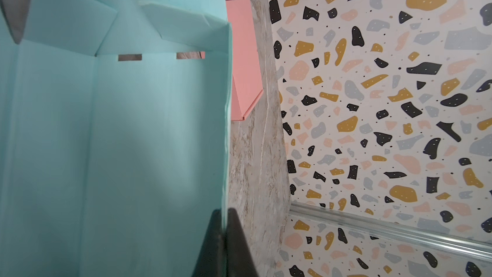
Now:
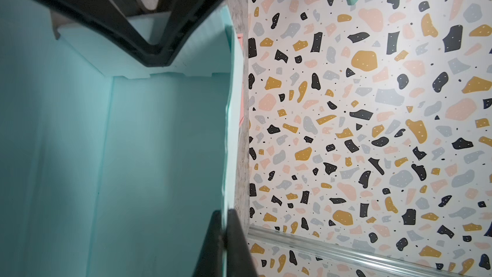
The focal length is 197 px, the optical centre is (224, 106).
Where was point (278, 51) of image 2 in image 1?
[306, 8]
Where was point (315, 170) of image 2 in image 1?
[363, 141]
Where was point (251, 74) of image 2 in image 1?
[277, 41]
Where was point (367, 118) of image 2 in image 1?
[434, 72]
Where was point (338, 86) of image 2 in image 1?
[388, 37]
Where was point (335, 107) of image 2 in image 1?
[386, 64]
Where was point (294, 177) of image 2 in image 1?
[338, 151]
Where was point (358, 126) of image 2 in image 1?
[419, 84]
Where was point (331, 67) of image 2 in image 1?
[377, 15]
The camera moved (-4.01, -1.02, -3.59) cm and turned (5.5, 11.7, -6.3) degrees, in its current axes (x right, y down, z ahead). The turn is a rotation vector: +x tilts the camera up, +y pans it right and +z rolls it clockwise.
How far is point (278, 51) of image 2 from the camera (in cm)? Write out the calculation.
Match in image 1: (306, 8)
Lens distortion: small, but non-square pixels can throw off triangulation
Depth by eye ≈ 61.5 cm
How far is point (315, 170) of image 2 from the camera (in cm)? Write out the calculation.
Match in image 1: (363, 141)
Lens distortion: small
Without the rotation = (363, 141) rotated by (-5.5, -11.7, 6.3) degrees = (307, 168)
Shift in x = 307 - 315 = -8 px, too small to triangulate
Depth by eye ≈ 67.8 cm
